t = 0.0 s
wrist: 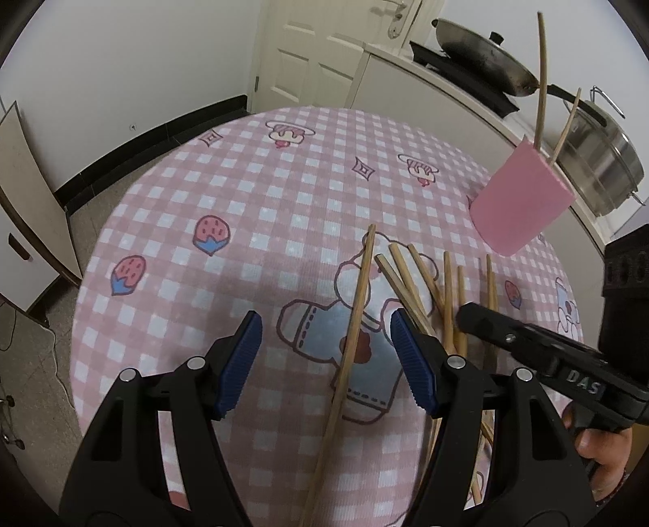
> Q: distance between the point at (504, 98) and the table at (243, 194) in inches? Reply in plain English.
Approximately 20.9 in.
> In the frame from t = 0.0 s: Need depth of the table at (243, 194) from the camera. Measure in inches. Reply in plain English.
Roughly 7.1 in from the viewpoint.
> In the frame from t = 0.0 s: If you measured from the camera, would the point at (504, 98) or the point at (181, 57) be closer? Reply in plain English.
The point at (504, 98) is the nearer one.
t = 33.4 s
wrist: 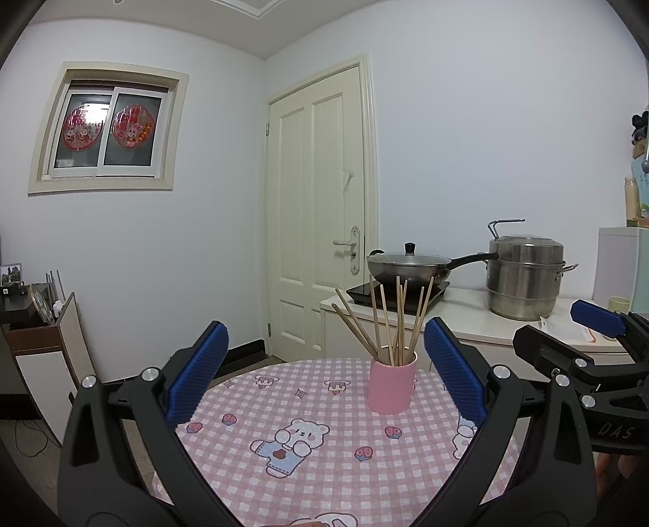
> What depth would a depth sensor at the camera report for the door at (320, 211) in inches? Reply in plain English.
Its depth is about 56.9 in.
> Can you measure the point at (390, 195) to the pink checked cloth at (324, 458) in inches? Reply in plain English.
Around 43.2 in, point to point.
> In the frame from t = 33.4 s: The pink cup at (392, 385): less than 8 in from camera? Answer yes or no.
no
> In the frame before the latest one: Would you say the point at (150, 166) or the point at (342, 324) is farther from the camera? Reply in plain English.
The point at (150, 166).
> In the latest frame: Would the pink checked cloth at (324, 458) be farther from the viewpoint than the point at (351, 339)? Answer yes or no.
no
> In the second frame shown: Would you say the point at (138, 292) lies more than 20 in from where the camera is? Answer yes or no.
yes
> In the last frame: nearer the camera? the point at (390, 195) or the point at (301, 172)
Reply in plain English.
That's the point at (390, 195).
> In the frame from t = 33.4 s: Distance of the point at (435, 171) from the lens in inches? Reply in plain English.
The depth is 39.7 in.
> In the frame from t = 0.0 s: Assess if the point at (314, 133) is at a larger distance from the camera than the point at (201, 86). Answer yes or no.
no
